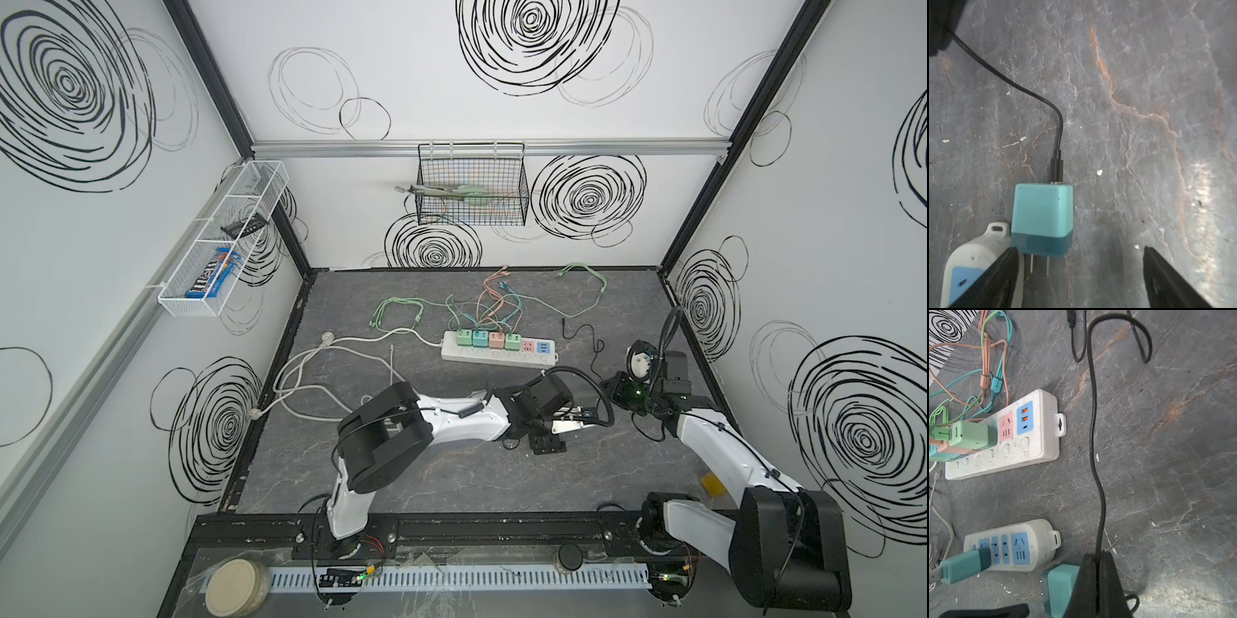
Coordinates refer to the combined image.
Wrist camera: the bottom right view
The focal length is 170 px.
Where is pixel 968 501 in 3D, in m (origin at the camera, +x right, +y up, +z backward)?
(-0.236, -0.073, -0.377)

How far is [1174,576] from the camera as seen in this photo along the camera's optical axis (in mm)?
135

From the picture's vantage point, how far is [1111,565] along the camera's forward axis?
8.0cm

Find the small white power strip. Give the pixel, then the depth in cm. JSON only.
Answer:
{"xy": [1015, 545], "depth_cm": 21.8}

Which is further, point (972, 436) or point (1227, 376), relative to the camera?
point (972, 436)

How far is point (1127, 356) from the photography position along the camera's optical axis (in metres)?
0.170

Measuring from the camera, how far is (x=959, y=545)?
394 mm

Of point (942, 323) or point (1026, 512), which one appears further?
point (942, 323)

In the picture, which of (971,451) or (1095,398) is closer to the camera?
(1095,398)

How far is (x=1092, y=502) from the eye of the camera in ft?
0.614

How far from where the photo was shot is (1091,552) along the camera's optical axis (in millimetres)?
185

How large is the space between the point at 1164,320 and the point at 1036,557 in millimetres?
257

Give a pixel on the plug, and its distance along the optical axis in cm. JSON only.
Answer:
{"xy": [1061, 587], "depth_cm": 17.2}

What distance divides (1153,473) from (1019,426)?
0.562ft

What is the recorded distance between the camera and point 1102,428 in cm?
18.5

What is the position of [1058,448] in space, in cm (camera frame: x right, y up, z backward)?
(-2.9, 1.8, -21.6)

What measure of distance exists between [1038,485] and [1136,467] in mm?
143

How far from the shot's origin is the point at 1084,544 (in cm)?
19.1

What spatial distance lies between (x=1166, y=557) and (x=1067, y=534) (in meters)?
0.110
